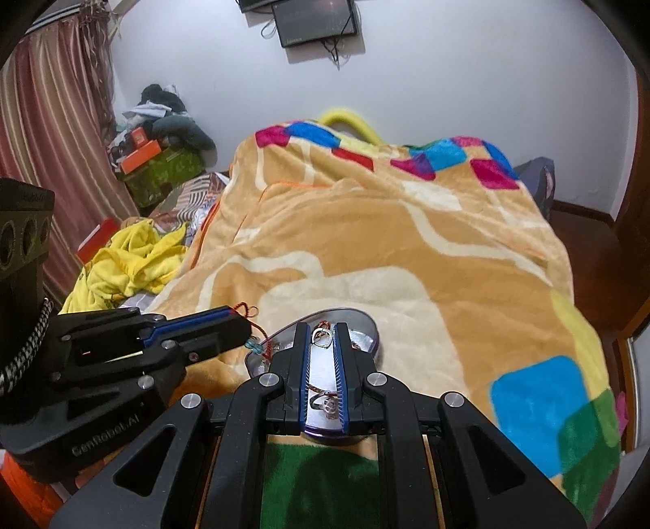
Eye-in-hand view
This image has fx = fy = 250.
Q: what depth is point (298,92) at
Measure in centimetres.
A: 113.3
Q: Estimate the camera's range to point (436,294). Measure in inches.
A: 8.4
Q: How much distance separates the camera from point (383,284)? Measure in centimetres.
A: 23.1
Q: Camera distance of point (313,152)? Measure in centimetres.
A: 51.3
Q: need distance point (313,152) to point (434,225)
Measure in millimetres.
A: 355
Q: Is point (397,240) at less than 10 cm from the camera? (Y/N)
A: N.
